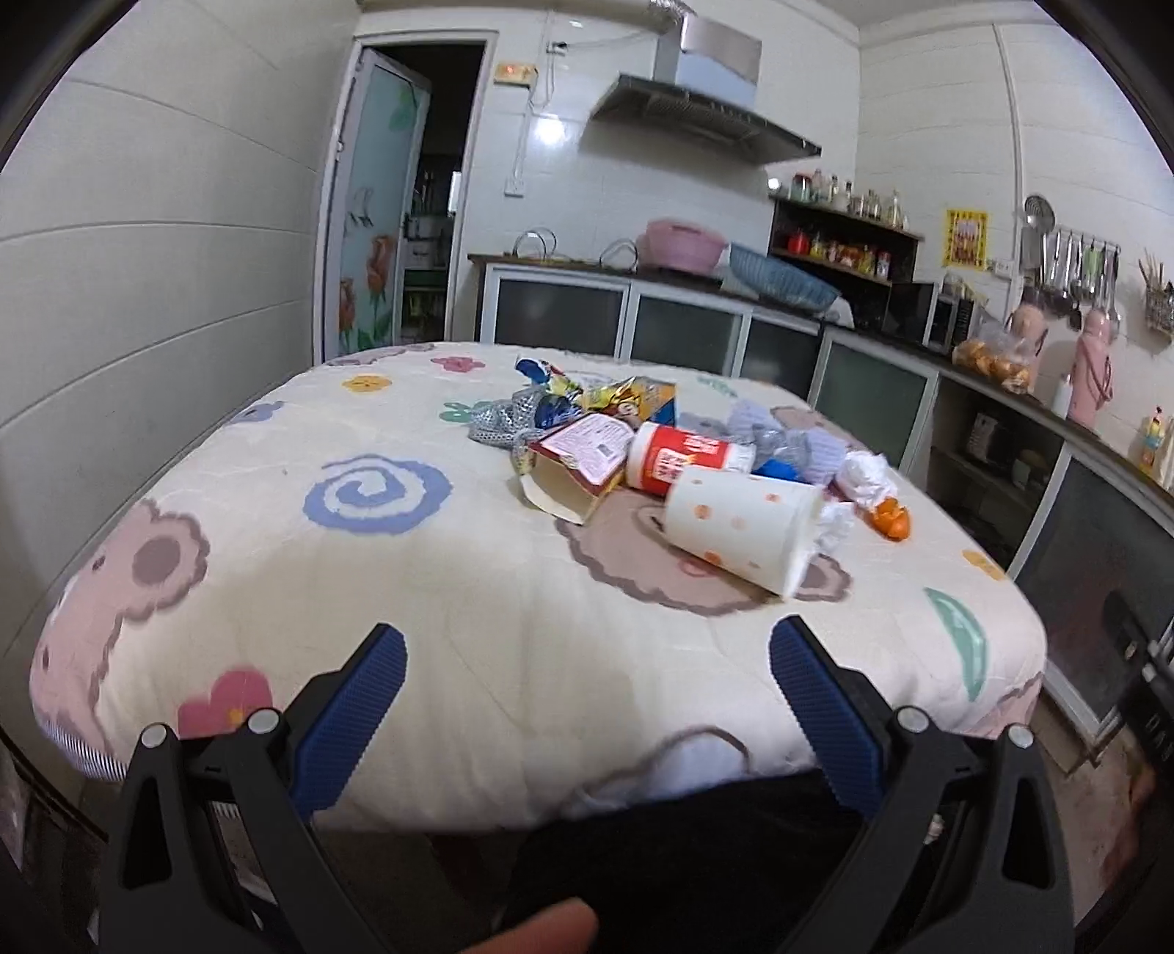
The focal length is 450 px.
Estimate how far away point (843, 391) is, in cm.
154.9
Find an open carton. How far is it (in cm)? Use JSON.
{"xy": [577, 470], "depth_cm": 29.4}
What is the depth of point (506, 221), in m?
1.70
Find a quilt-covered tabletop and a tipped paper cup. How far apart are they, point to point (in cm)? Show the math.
Quilt-covered tabletop: pixel (412, 588), depth ~ 21.3 cm
Tipped paper cup: pixel (742, 530), depth ~ 23.3 cm
Gap in the image plane ~ 17.4 cm
Depth gap = 23.3 - 21.3 = 2.0 cm
Straight-line distance = sqrt(gap in the image plane**2 + depth gap**2) = sqrt(17.4**2 + 2.0**2) = 17.5 cm
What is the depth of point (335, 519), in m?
0.25
